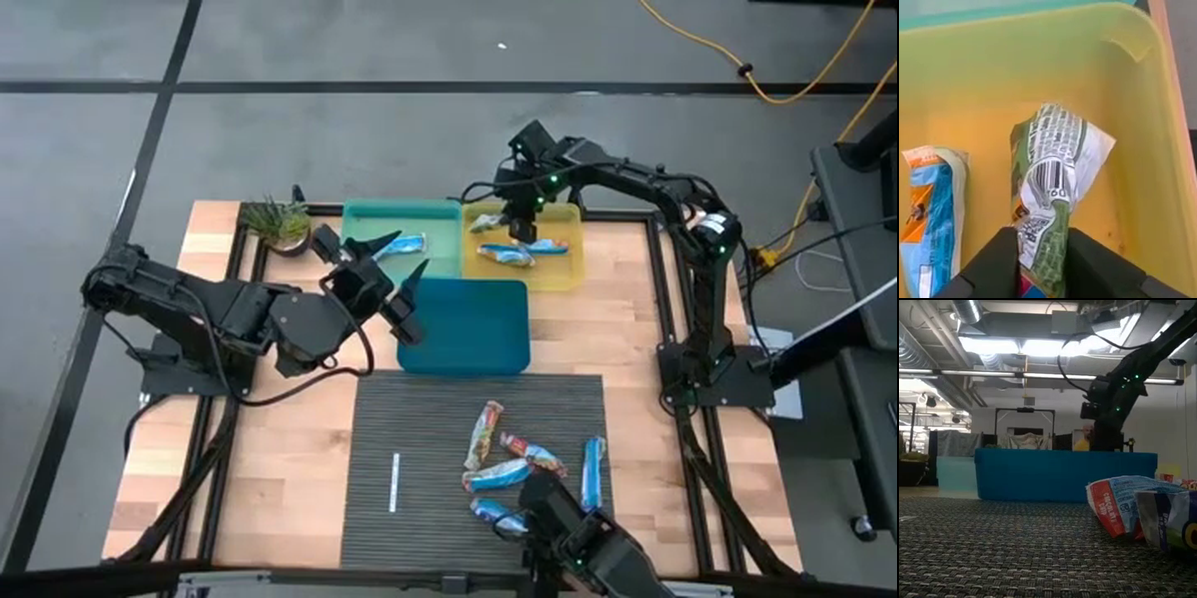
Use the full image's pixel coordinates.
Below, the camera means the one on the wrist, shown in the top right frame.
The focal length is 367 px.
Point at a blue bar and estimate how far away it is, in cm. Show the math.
Pixel: (930, 226)
Endpoints: (905, 227), (963, 230)
Apparent size = √((963 - 905)² + (230 - 227)²) = 58 px
Physical size ≈ 2.6 cm
Depth = focal length × physical size / apparent size = 367 × 2.6 / 58 = 16.5 cm
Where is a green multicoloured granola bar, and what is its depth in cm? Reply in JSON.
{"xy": [1047, 178], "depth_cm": 9.6}
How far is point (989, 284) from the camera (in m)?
0.071
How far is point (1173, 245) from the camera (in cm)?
13.8
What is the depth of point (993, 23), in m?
0.137
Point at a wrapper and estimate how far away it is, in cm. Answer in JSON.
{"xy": [1039, 252], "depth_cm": 8.9}
